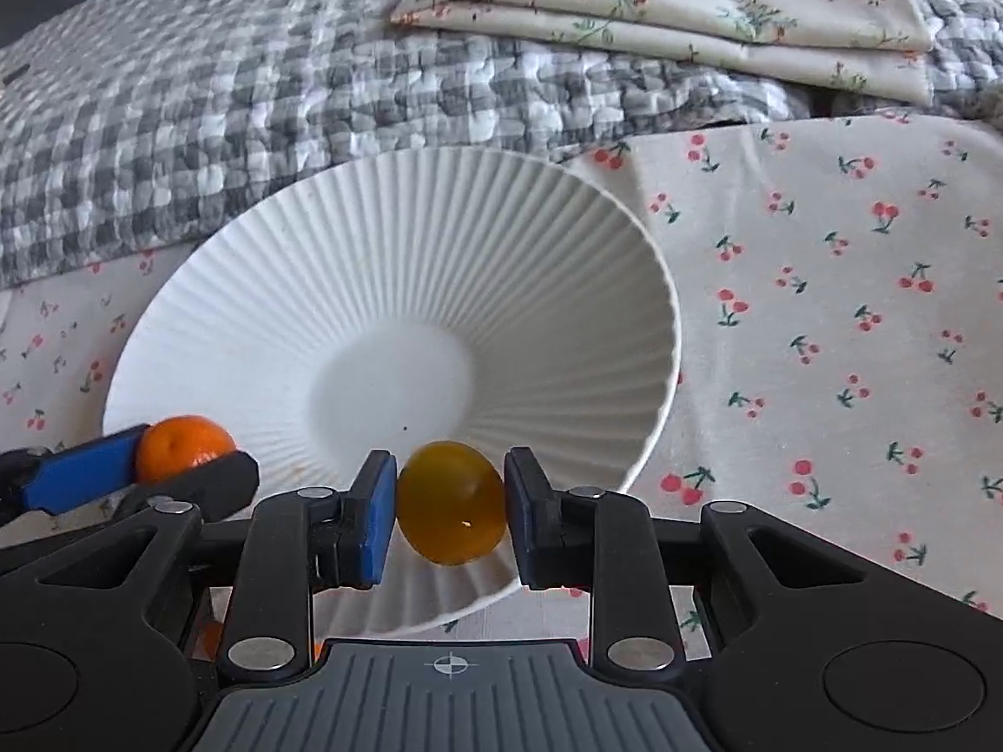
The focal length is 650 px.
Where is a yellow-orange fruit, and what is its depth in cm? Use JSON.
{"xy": [452, 502], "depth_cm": 12.8}
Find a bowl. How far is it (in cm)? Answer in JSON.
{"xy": [418, 247], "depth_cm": 27.9}
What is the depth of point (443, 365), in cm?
25.3
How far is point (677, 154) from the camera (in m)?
0.276
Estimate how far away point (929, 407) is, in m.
0.184
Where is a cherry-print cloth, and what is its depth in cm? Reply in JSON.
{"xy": [887, 333], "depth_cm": 20.8}
